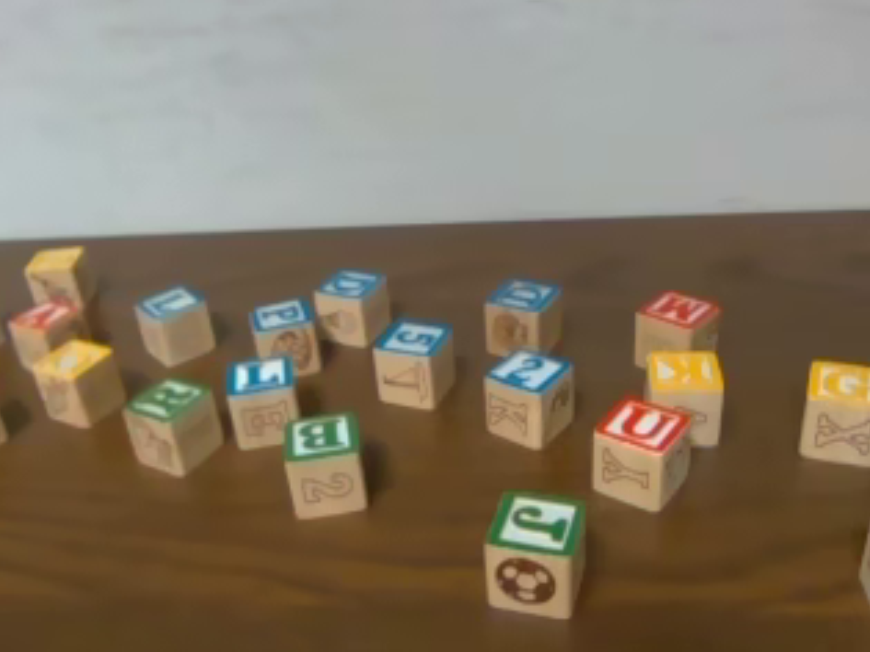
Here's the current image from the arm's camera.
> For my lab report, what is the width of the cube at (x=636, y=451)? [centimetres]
3.7
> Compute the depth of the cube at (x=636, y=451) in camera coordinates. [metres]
0.349
